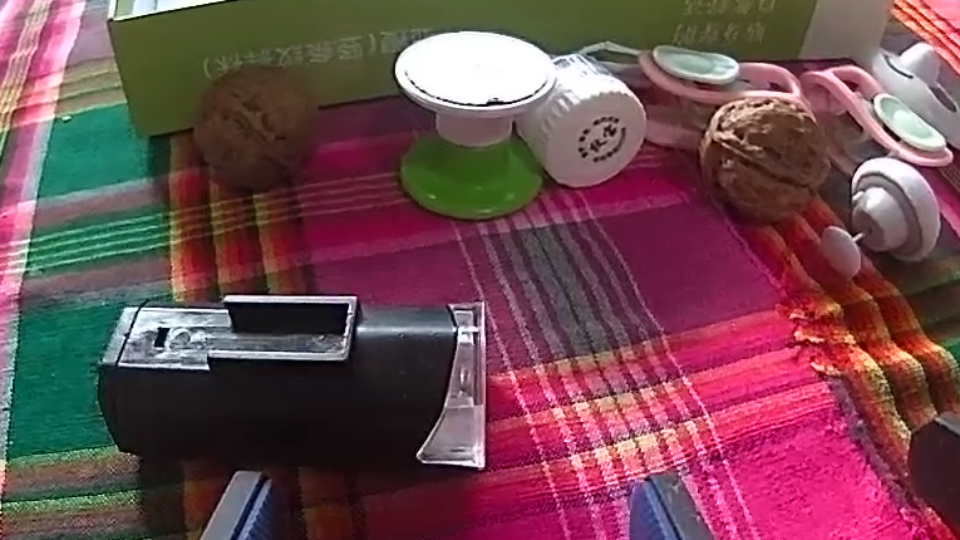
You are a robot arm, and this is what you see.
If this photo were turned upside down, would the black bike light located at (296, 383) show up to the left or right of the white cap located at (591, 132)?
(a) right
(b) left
a
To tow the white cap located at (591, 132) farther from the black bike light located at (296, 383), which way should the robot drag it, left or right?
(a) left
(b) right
b
